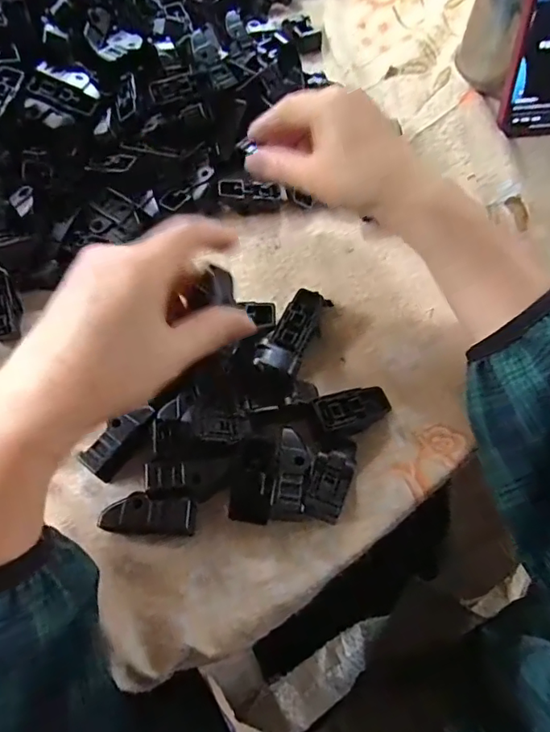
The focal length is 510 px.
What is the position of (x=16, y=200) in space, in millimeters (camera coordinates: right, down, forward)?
(-177, -113, 352)

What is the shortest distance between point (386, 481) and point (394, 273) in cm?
15.0

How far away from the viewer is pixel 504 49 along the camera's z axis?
43.3cm

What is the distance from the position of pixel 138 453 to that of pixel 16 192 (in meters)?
0.202

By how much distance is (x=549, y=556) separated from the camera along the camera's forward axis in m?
0.303

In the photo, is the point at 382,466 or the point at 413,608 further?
the point at 413,608

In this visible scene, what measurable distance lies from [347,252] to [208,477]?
0.634 feet

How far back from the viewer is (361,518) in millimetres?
289

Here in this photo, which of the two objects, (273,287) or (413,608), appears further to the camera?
(413,608)

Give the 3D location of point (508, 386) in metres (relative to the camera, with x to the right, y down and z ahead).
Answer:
(0.129, 0.011, 0.284)

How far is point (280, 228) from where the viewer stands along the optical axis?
390 millimetres

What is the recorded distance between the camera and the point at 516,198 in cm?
39.8

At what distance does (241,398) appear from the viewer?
0.307 meters

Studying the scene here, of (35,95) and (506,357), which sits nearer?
(506,357)

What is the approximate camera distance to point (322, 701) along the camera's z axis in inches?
15.72

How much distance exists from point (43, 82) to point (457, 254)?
1.036 feet

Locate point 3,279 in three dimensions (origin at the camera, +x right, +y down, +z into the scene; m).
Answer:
(-0.184, -0.059, 0.350)

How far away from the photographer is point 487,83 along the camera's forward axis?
46.1 centimetres

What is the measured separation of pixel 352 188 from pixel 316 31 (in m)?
0.274

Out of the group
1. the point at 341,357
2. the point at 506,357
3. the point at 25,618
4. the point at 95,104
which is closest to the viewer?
the point at 25,618

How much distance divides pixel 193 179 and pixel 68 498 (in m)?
0.243

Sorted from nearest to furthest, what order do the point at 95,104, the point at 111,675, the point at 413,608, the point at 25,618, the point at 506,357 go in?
the point at 25,618 < the point at 111,675 < the point at 506,357 < the point at 95,104 < the point at 413,608

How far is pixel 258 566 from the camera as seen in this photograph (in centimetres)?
27.5
